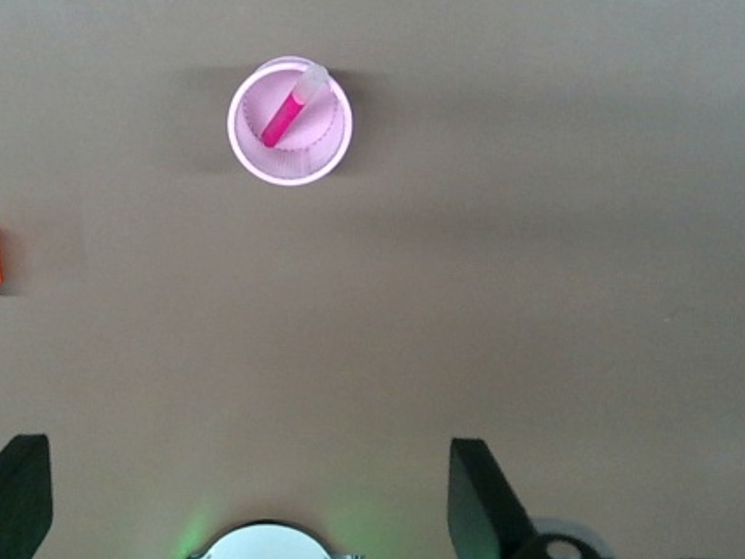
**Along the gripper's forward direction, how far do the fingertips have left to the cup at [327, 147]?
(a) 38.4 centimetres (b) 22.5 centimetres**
(a)

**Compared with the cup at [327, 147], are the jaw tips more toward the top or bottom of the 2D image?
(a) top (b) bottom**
(b)

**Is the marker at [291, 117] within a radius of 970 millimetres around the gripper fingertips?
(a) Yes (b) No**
(a)

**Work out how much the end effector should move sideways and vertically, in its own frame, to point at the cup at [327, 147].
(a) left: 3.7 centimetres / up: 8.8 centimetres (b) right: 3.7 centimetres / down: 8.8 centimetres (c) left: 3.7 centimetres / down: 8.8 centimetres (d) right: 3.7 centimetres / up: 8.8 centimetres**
(d)

